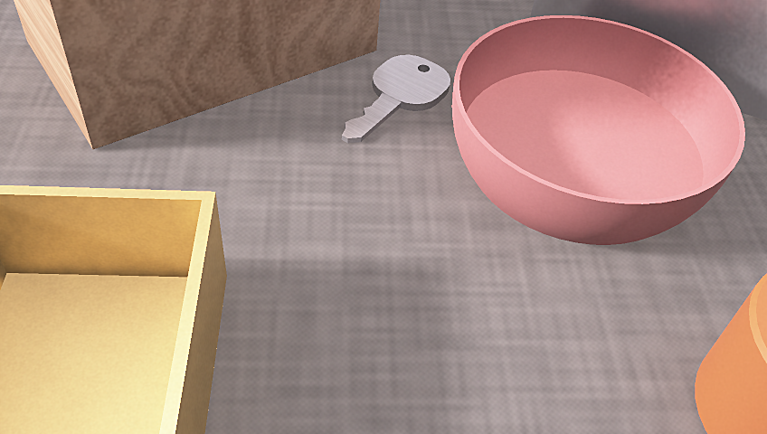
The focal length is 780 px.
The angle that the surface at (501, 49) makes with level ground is 83 deg.
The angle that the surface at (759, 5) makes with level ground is 90 deg.
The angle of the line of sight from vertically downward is 42 deg.
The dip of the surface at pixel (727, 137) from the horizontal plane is 84 deg.
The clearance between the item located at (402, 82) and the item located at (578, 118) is 1.0 centimetres.
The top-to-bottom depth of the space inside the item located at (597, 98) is 1.8 centimetres.
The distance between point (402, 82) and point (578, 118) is 5.7 centimetres.
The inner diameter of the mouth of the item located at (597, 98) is 7.9 centimetres.
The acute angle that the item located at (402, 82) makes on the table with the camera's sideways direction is 54 deg.
